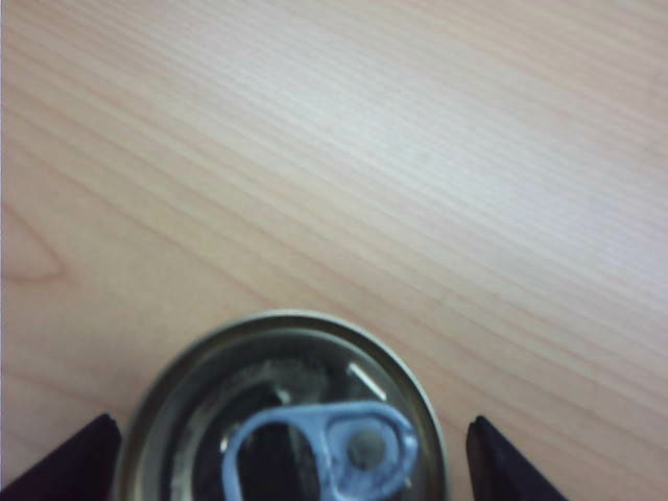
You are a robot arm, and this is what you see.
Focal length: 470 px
Now find how far point (639,66) is from point (219,187). (Unit: mm)
=> 149
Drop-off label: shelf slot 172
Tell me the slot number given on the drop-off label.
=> The drop-off label gives slot 172.
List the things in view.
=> Can with blue pull tab, wooden surface, dark gripper fingers
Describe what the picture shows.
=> A metal can with a blue pull tab stands on a light wood-grain surface, with dark gripper tips on either side of it.
